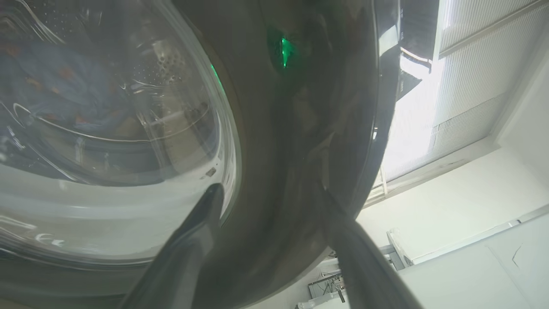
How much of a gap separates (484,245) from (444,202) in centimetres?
144.0

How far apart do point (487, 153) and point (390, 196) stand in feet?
3.91

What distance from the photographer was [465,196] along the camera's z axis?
2250 mm

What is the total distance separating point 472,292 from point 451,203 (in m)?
1.58

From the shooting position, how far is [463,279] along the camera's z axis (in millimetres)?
1080

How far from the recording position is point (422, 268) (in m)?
1.19

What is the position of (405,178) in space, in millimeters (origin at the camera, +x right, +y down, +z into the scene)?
(1683, 168, 2679)

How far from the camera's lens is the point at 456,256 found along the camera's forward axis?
3.731 feet

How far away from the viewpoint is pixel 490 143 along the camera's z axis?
238.0 cm

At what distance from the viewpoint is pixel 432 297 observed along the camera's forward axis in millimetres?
1107

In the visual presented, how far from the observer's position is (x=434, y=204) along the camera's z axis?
236.3cm

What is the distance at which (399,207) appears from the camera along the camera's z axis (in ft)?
8.30

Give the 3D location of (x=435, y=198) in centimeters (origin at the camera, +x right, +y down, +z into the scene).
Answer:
(187.4, 38.7, 239.3)

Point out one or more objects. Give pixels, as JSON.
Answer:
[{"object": "clothes", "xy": [55, 81]}]

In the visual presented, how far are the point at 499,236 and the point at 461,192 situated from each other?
149.6 centimetres
